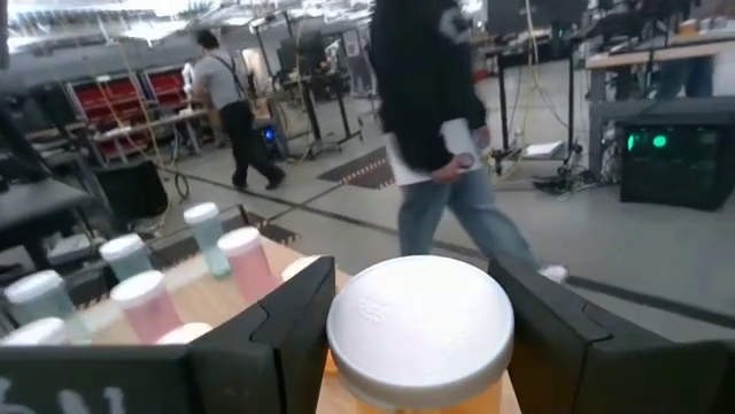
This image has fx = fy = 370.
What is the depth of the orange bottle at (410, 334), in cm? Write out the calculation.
Real span ~ 4.0 cm
Opposite edges: (327, 334), (513, 334)
Span in pixels = 513 - 327 = 186 px
Depth = focal length * real span / span in pixels = 370 * 4.0 / 186 = 8.0 cm
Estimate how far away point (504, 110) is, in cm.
298.6
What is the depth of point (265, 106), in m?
4.821
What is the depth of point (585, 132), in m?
2.822
